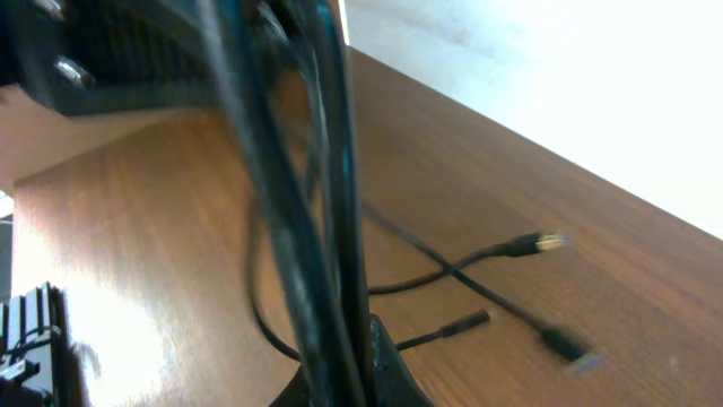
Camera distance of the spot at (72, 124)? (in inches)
~29.3 inches
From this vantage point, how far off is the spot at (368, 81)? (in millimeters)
~845 millimeters
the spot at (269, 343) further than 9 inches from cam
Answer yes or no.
yes
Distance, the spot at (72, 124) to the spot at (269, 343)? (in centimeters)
~65.8 centimeters
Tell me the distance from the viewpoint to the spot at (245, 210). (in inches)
~23.5 inches
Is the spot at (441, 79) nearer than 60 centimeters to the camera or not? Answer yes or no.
no
